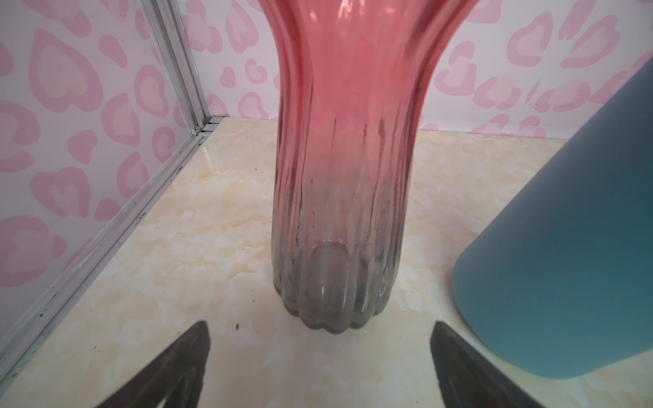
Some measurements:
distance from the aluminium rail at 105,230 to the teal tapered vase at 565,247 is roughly 0.45 m
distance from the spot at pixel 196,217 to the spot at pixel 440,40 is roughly 0.27 m
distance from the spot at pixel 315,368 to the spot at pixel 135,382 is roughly 0.13 m
